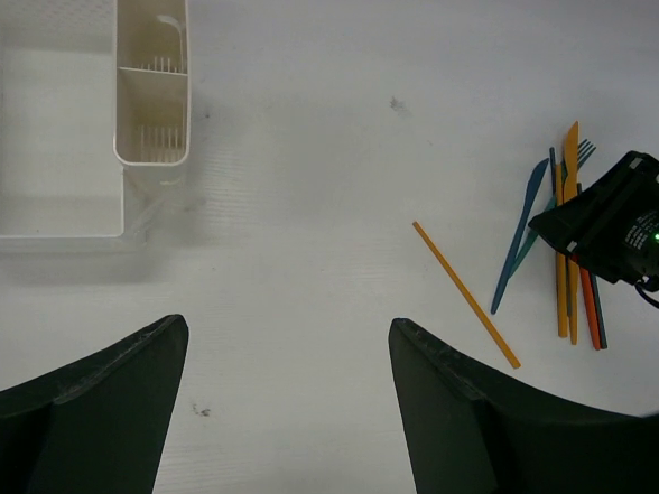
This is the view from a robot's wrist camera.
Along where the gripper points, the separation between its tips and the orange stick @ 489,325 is 7 in.
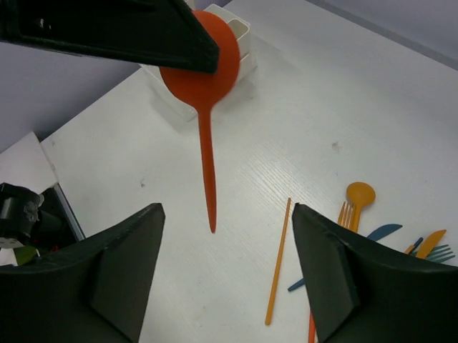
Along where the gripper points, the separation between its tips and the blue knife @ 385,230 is 5 in.
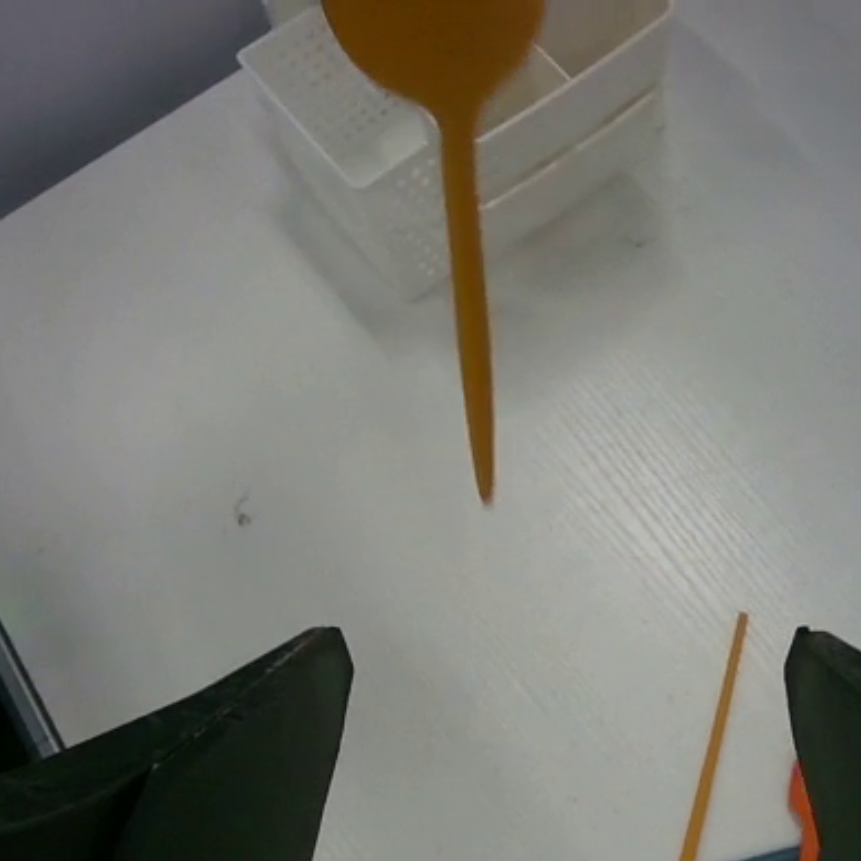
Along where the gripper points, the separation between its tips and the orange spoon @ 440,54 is 4 in.
